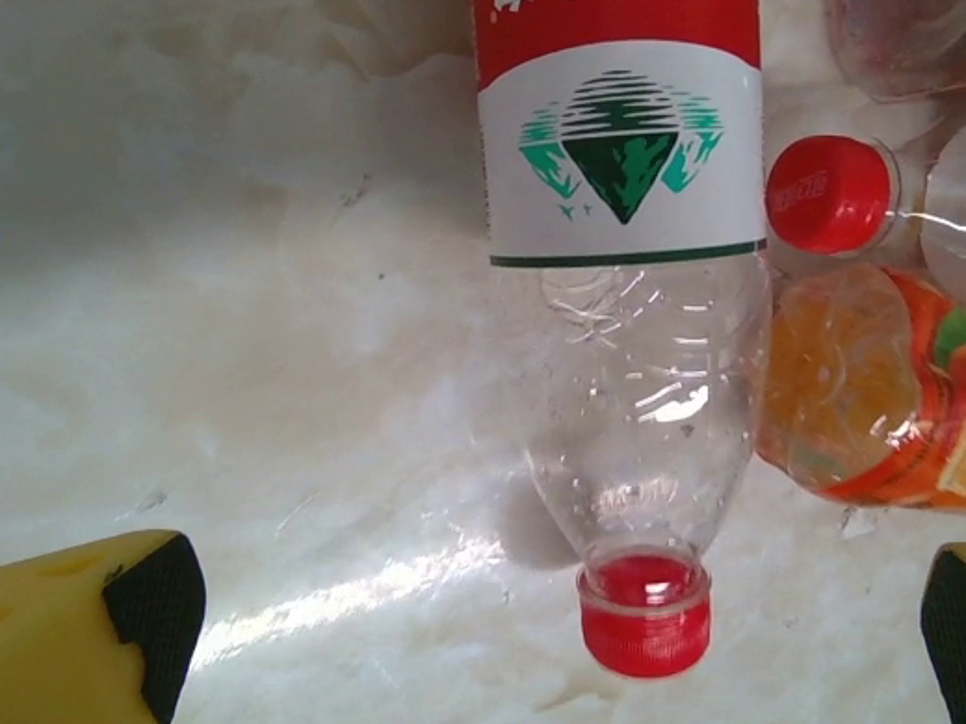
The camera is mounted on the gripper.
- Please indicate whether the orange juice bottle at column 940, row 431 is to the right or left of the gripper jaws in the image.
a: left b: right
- b
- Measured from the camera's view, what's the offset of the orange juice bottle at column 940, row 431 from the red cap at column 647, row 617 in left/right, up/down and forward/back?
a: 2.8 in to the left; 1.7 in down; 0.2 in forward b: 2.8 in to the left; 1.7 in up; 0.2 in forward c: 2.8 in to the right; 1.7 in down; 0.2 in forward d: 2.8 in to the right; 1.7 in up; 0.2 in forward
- d
